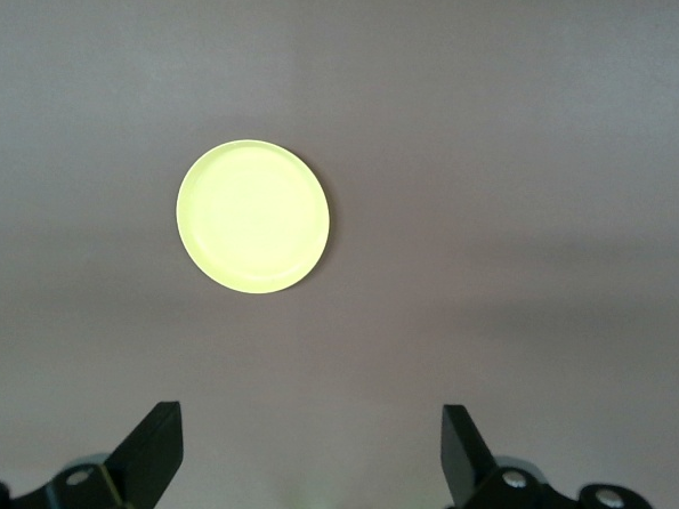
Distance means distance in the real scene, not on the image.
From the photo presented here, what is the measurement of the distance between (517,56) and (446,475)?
1.529ft

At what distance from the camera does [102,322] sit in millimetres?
600

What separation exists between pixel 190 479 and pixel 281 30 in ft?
2.054

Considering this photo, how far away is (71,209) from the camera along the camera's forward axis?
0.564 meters

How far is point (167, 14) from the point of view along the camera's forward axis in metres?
0.495

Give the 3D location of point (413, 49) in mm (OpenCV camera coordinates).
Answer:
(82, -225, 481)

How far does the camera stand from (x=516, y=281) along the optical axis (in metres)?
0.533

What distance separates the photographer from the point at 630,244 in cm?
51.0

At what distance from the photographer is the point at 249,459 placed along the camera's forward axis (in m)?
0.633

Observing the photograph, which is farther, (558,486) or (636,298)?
(558,486)

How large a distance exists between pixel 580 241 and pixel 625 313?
0.363 ft

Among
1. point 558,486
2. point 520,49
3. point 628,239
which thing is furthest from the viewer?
point 558,486

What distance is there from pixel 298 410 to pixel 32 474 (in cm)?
43.6

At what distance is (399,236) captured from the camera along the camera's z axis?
533 millimetres

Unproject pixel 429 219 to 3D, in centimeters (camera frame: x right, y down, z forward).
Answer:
(10.8, -4.1, 52.5)

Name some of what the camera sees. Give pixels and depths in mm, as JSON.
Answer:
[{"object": "yellow plate", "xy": [252, 216], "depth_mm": 543}]

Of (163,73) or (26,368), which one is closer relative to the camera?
(163,73)

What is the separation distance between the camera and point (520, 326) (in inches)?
21.52
